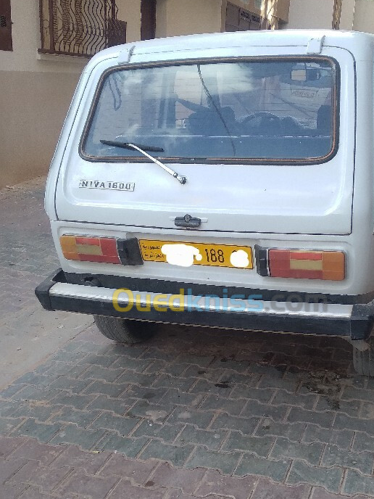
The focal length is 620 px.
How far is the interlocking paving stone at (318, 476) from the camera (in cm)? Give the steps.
Edges: (287, 470), (342, 476)
Real size ≈ 25.9 cm
Size in pixels = √((342 − 287)² + (476 − 470)²) = 55 px
Depth = focal length × real size ÷ size in pixels = 620 × 25.9 ÷ 55 = 292.0 cm
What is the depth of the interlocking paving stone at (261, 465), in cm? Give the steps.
Edges: (237, 465), (288, 473)
Real size ≈ 24.6 cm
Size in pixels = √((288 − 237)² + (473 − 465)²) = 52 px
Depth = focal length × real size ÷ size in pixels = 620 × 24.6 ÷ 52 = 293.3 cm
